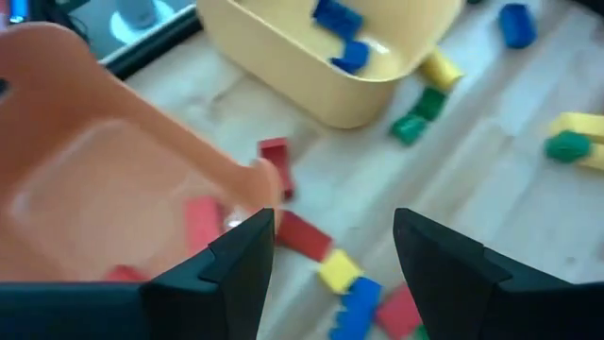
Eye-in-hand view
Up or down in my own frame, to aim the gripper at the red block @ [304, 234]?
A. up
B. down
B
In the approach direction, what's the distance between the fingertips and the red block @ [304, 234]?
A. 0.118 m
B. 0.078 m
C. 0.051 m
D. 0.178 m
D
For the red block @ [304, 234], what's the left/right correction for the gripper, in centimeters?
1.1 cm to the left
